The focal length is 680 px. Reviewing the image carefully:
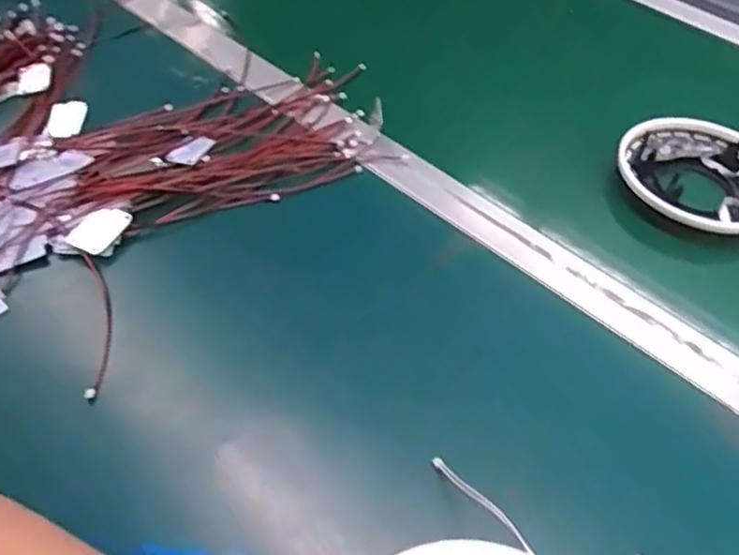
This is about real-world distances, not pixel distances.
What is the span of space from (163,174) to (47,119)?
0.12 m

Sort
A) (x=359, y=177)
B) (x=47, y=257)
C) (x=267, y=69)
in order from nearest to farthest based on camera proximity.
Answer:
(x=47, y=257)
(x=359, y=177)
(x=267, y=69)

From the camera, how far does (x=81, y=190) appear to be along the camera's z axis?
0.50 m

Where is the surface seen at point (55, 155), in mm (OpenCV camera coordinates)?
(-235, -92, 529)

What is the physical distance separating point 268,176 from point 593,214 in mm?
1601

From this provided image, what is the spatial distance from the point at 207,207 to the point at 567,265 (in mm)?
262

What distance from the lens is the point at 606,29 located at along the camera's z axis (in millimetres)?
1530

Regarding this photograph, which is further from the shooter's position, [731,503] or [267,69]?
[267,69]

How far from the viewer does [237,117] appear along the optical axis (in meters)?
0.57

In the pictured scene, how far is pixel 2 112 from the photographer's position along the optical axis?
1.851ft

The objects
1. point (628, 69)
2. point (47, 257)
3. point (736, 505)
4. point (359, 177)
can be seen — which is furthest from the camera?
point (628, 69)

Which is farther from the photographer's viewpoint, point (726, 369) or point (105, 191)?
point (105, 191)

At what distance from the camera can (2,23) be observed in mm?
646

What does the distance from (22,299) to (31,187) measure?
94 millimetres

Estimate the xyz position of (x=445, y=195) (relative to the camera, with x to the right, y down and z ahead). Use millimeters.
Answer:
(59, -63, 527)

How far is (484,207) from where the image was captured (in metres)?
0.52

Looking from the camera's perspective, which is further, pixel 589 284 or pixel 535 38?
pixel 535 38

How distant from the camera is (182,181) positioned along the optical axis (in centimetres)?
50.9

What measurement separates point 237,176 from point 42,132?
16.0cm

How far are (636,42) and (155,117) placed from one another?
4.117ft

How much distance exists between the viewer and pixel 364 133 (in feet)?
1.84

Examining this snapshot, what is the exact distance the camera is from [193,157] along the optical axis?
53.0 cm

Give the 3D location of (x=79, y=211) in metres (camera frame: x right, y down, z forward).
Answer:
(-0.200, -0.046, 0.486)
